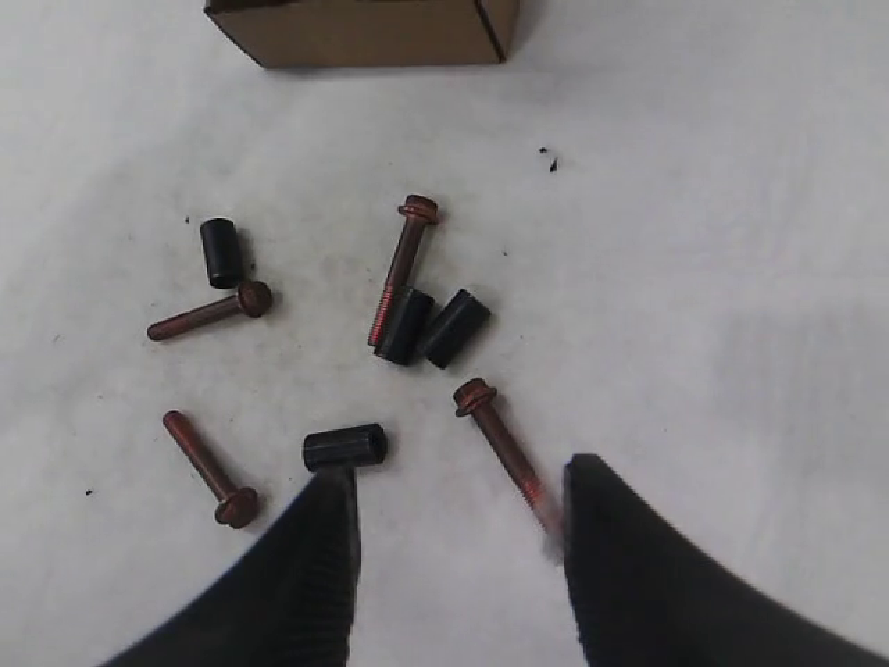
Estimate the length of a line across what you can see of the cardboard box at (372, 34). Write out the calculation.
Real size ≈ 14.8 cm
Edge pixels: (225, 34), (511, 34)
Size in the image = 511 − 225 = 286 px
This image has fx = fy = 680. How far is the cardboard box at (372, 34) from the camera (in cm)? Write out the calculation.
Depth = focal length × real size ÷ size in the image = 680 × 14.8 ÷ 286 = 35.2 cm
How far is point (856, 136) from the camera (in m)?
0.27
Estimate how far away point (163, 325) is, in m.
0.36
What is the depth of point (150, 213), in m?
0.39
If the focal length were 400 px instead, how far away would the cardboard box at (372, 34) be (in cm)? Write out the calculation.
Depth = focal length × real size ÷ size in the image = 400 × 14.8 ÷ 286 = 20.7 cm
